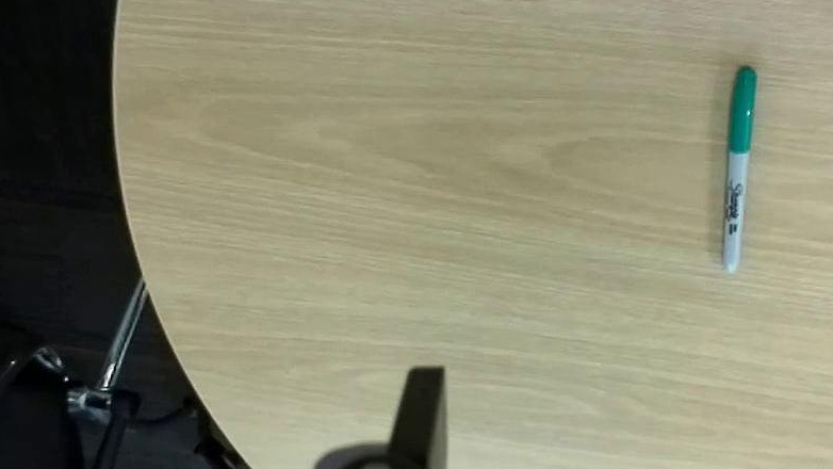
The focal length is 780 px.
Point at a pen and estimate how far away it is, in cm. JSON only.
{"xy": [744, 87], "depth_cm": 45.7}
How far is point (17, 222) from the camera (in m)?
1.444
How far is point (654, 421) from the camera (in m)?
0.605
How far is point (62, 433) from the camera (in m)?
1.115
